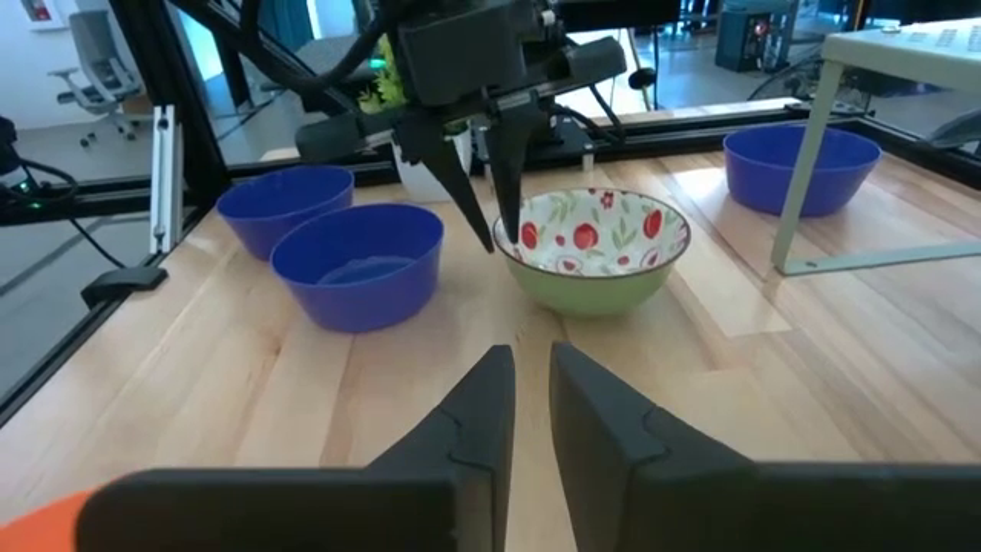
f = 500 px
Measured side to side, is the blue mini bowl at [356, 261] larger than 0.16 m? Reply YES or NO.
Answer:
NO.
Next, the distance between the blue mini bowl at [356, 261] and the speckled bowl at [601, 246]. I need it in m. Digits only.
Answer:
0.192
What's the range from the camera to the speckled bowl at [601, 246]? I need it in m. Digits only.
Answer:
0.362
